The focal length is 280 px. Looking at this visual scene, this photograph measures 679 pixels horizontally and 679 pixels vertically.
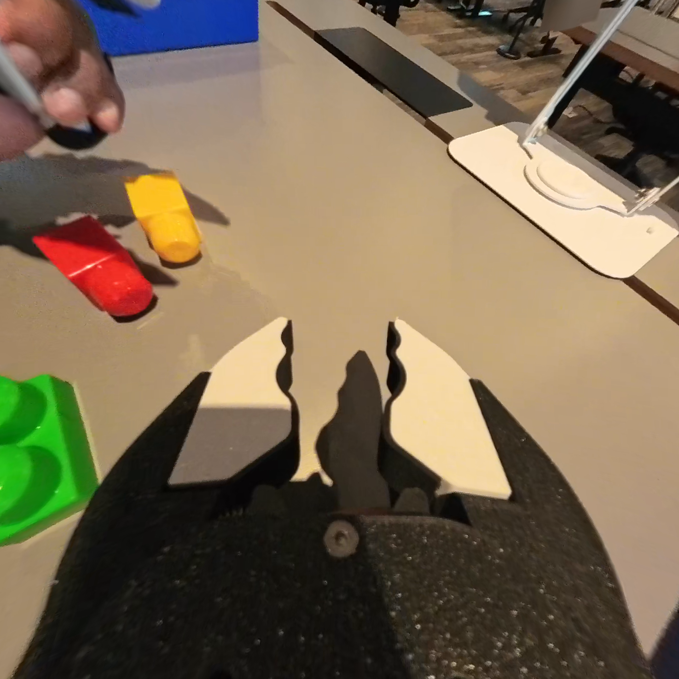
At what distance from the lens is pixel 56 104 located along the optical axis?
4.96 inches

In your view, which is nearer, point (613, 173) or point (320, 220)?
point (320, 220)

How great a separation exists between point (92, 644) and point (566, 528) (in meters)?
0.078

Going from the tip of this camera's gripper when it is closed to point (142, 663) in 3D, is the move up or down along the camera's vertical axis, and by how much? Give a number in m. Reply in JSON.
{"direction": "down", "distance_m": 0.052}

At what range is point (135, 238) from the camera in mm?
205

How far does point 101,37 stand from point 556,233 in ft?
1.681

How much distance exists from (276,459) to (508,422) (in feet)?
0.199

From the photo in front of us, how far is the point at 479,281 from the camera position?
0.232 metres

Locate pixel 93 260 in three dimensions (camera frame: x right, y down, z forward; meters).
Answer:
(-0.133, -0.043, 0.155)

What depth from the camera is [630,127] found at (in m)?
1.366

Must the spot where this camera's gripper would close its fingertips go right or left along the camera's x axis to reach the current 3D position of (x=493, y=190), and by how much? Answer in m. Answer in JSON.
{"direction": "right", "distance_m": 0.159}

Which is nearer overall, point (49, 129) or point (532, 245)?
point (49, 129)

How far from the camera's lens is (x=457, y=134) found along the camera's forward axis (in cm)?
34.1

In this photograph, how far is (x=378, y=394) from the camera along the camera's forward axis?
175mm

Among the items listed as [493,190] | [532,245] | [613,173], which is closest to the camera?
[532,245]

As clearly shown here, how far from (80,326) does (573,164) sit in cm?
49.9

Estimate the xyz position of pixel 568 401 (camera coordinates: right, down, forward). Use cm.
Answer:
(15.4, 4.1, 19.1)

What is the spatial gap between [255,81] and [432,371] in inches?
16.43

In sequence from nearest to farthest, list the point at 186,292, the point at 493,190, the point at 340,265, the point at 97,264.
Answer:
1. the point at 97,264
2. the point at 186,292
3. the point at 340,265
4. the point at 493,190

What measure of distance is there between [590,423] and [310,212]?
256 mm

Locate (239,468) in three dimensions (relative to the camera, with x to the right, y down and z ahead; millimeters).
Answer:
(-22, 29, 63)

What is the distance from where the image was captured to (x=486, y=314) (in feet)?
0.711

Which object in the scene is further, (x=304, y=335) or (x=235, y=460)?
(x=304, y=335)

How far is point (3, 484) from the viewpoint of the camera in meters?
0.099

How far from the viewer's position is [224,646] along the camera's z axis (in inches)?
1.49

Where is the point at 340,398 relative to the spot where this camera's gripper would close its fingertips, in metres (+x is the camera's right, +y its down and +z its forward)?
(0.001, 0.046, 0.027)

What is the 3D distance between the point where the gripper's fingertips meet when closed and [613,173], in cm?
43.1
